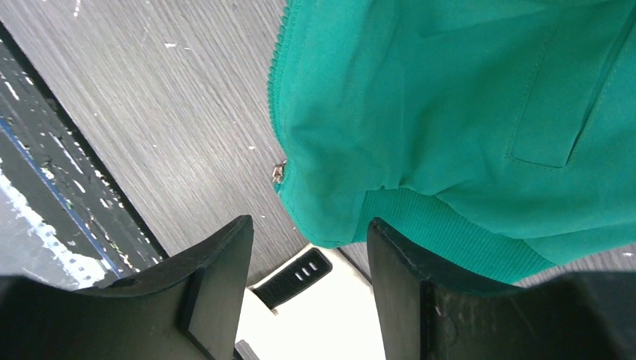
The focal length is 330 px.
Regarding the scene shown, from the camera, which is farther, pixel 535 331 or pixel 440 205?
pixel 440 205

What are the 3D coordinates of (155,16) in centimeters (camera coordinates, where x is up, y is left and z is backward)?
(10.0, 9.4, -19.1)

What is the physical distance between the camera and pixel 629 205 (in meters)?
0.124

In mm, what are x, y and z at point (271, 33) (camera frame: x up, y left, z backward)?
(81, 23, -174)

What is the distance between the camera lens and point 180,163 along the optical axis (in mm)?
229

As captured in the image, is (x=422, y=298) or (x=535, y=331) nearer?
(x=535, y=331)

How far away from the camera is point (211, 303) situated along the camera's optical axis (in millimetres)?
91

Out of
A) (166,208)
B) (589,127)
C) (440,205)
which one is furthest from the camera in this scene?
(166,208)

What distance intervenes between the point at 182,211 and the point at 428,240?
0.582 ft

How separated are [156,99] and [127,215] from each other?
111mm

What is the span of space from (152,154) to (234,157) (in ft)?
0.223

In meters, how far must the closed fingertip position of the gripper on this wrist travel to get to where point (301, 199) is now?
0.024

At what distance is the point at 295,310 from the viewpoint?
0.745 feet

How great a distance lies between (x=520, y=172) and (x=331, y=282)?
0.128m

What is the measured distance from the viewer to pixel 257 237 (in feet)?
0.766

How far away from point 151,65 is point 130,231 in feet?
0.478

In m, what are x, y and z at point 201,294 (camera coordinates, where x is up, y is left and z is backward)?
(-0.028, 0.029, -0.083)

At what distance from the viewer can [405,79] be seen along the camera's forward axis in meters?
0.141

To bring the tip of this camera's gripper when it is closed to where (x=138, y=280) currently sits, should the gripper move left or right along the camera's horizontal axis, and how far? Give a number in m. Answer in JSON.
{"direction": "left", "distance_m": 0.038}

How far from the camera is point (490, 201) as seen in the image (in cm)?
15.1

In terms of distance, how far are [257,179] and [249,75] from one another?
0.066 metres

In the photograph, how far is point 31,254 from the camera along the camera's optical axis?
0.332 metres

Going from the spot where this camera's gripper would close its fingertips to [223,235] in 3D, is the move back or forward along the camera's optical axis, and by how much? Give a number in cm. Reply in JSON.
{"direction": "back", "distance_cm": 3.3}

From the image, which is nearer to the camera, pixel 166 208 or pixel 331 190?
pixel 331 190

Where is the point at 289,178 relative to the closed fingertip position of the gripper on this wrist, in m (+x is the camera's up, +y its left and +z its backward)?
(0.021, 0.011, -0.032)

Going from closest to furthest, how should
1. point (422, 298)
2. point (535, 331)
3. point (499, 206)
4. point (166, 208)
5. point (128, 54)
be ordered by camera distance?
point (535, 331)
point (422, 298)
point (499, 206)
point (128, 54)
point (166, 208)

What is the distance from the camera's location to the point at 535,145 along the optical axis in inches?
5.25
